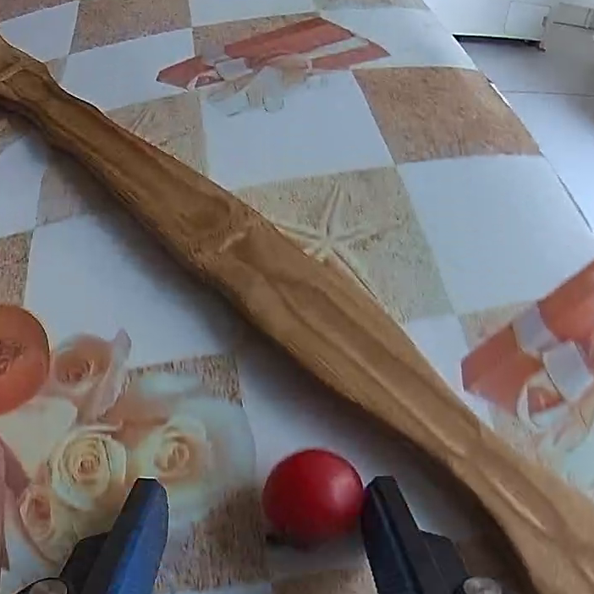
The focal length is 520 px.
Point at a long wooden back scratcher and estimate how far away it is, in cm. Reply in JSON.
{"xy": [587, 569], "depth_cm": 10.3}
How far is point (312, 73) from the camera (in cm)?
19.7
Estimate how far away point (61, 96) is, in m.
0.19
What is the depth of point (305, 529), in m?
0.11
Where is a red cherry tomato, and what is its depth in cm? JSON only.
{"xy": [315, 488], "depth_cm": 10.8}
